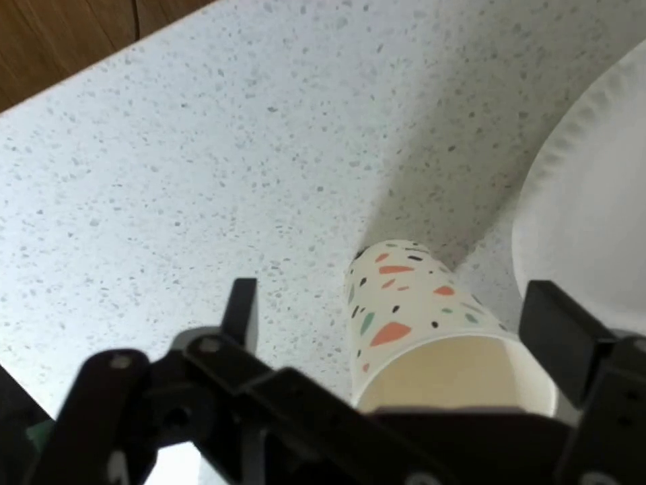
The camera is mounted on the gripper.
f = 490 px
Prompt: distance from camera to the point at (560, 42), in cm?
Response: 25.1 cm

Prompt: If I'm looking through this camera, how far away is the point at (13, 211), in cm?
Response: 26.4 cm

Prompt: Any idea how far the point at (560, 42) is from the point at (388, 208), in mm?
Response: 117 mm

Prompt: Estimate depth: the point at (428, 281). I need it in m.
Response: 0.234 m

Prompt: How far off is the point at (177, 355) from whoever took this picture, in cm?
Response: 11.6 cm

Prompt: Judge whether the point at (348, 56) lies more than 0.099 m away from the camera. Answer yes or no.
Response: yes

